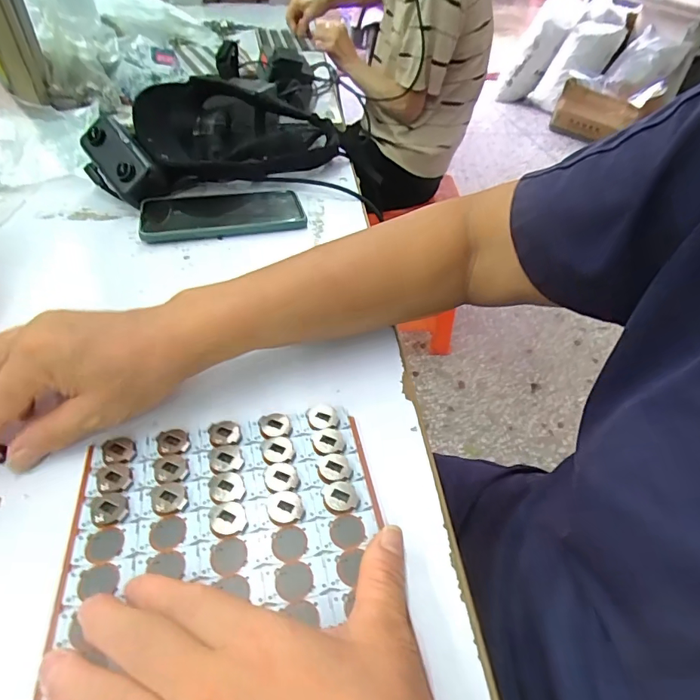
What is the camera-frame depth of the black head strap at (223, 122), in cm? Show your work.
Edges: (134, 130), (338, 130)
Actual size across the line of sight ≈ 24.7 cm
Size in the image = 338 - 134 = 204 px
Focal length ≈ 450 px
Depth = focal length * actual size / size in the image = 450 * 24.7 / 204 = 54.5 cm
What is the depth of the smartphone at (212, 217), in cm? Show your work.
Edges: (139, 222), (303, 210)
Actual size across the line of sight ≈ 17.0 cm
Size in the image = sqrt((303 - 139)^2 + (222 - 210)^2) = 164 px
Depth = focal length * actual size / size in the image = 450 * 17.0 / 164 = 46.6 cm
